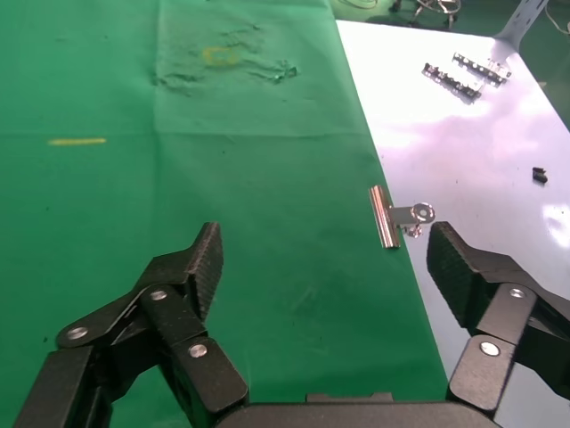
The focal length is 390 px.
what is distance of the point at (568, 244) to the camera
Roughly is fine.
I'd say 53 centimetres.
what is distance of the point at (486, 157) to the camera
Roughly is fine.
I'd say 61 centimetres.
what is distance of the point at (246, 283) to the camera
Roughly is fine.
I'd say 35 centimetres.
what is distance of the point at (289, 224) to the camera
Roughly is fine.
I'd say 38 centimetres.
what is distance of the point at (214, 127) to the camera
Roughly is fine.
I'd say 44 centimetres.
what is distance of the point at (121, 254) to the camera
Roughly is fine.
I'd say 35 centimetres.
